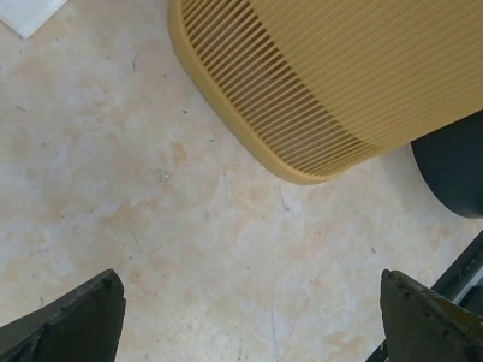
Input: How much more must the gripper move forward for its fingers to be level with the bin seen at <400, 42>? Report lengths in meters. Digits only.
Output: 0.206
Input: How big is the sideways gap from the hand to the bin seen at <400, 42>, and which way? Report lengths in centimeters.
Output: 9.6 right
